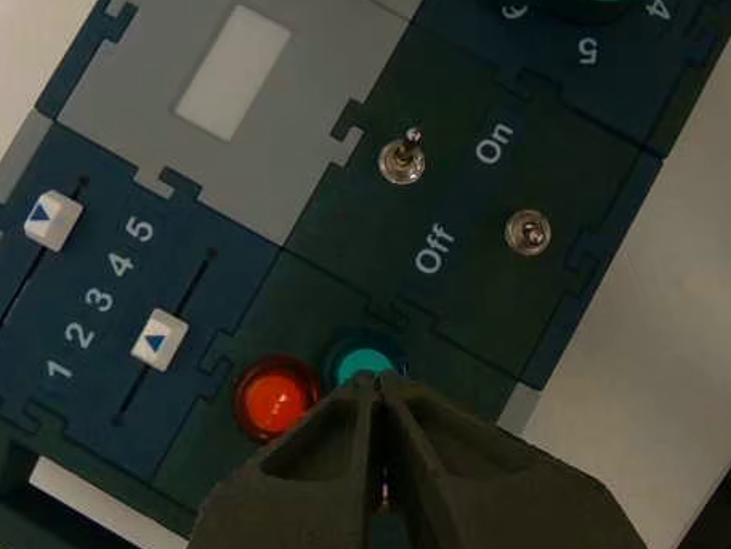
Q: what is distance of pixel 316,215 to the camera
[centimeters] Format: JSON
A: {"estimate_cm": 26.0}
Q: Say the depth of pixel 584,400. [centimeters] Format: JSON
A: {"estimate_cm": 34.5}
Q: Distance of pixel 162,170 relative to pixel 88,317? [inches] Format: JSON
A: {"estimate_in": 2.4}
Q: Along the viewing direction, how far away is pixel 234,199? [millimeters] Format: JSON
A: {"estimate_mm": 259}
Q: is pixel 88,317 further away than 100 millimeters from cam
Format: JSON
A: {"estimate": true}
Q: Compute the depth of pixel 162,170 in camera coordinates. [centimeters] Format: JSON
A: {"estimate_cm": 25.9}
